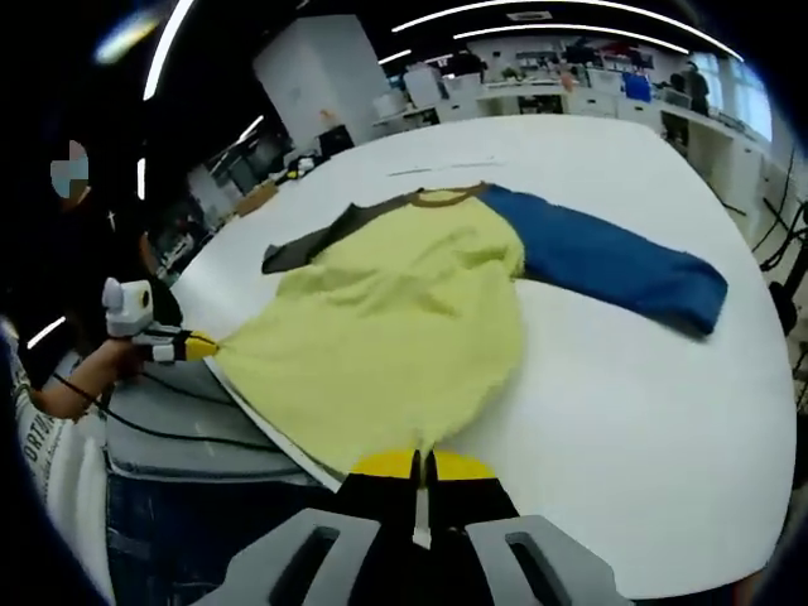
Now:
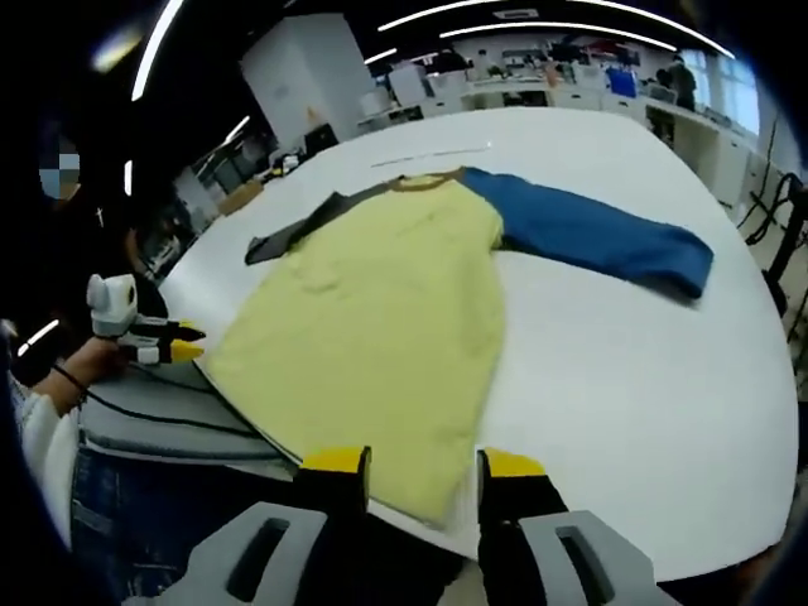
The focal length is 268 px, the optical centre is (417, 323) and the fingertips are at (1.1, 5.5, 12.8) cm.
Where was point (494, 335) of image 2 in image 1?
[512, 361]
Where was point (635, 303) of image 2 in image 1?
[650, 338]
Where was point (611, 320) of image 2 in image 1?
[624, 356]
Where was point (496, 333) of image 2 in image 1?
[515, 360]
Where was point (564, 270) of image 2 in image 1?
[582, 302]
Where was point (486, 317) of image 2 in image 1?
[505, 343]
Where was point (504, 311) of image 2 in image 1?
[523, 344]
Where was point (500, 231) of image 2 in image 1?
[521, 256]
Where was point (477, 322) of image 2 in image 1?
[496, 347]
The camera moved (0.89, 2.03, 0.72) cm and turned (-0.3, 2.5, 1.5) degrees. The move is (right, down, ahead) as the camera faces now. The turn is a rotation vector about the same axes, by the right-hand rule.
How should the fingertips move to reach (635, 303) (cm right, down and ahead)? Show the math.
Same point in image 1: (650, 338)
Lens distortion: too large to triangulate
Estimated depth ≈ 14.2 cm
Right of the camera ≈ 15.3 cm
Down from the camera ≈ -1.4 cm
From the fingertips = (right, down, depth) − fingertips = (15.3, -1.4, 14.2) − (1.1, 5.5, 12.8) = (14.2, -6.9, 1.4) cm
Between the fingers? no
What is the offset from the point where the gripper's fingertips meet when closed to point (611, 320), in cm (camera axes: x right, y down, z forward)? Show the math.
Same point in image 1: (624, 356)
Lens distortion: too large to triangulate
Estimated depth ≈ 14.5 cm
Right of the camera ≈ 13.0 cm
Down from the camera ≈ -0.2 cm
From the fingertips = (right, down, depth) − fingertips = (13.0, -0.2, 14.5) − (1.1, 5.5, 12.8) = (11.9, -5.7, 1.7) cm
Between the fingers? no
